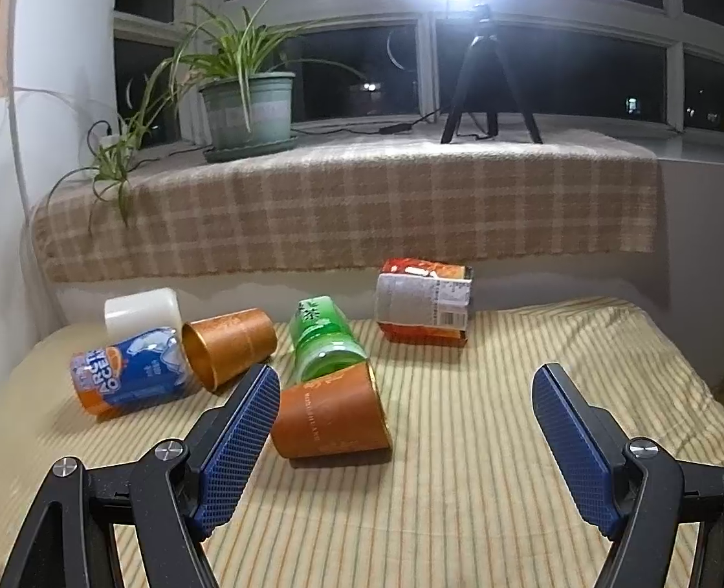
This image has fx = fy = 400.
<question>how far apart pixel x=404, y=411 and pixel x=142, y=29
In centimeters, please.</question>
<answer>~103.1cm</answer>
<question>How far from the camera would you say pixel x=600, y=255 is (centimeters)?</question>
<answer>About 43.9cm.</answer>
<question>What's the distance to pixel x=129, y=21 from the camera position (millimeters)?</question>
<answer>Pixel x=129, y=21 sits about 653mm away.</answer>
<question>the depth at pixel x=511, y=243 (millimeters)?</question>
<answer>Around 440mm.</answer>
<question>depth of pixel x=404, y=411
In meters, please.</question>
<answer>Around 0.332m.</answer>
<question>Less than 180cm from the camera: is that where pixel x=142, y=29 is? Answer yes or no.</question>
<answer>yes</answer>
